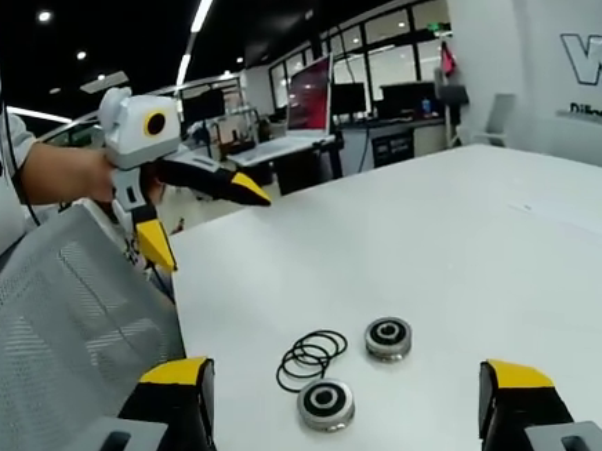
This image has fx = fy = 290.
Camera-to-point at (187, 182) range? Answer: about 29.3 centimetres
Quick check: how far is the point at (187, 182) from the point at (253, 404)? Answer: about 22.4 centimetres
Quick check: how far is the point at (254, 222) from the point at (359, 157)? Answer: about 175.7 centimetres
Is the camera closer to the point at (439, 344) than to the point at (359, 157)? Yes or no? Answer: yes
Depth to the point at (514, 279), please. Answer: about 27.3 centimetres
